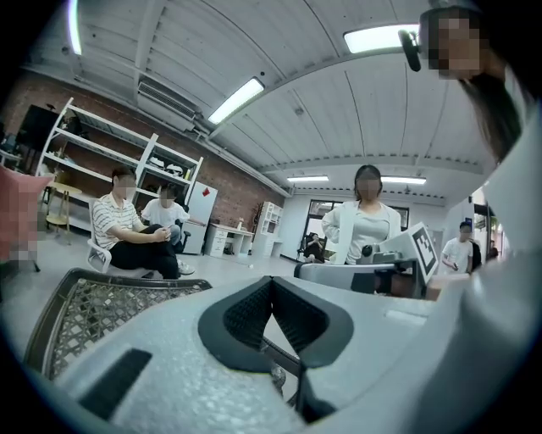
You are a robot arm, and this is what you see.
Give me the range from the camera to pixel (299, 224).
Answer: 4.98 meters
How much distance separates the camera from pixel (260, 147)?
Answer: 2.91 meters
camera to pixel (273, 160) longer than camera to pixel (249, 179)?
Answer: no
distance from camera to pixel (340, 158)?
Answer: 2.50 meters
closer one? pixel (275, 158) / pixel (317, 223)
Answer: pixel (275, 158)
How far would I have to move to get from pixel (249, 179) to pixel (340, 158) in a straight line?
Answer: 2.69 meters
